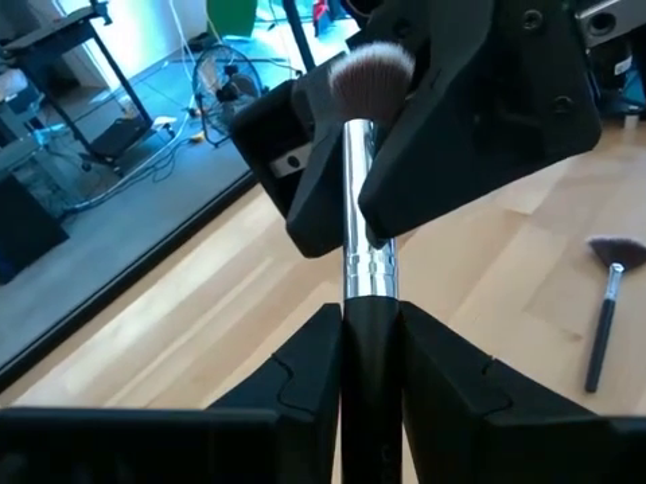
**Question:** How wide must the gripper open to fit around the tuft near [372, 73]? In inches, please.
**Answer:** 0.8 in

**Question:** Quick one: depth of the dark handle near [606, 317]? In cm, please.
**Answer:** 33.6 cm

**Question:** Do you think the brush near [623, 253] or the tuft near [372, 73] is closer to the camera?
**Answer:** the tuft

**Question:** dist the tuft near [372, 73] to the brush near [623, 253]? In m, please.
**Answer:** 0.374 m

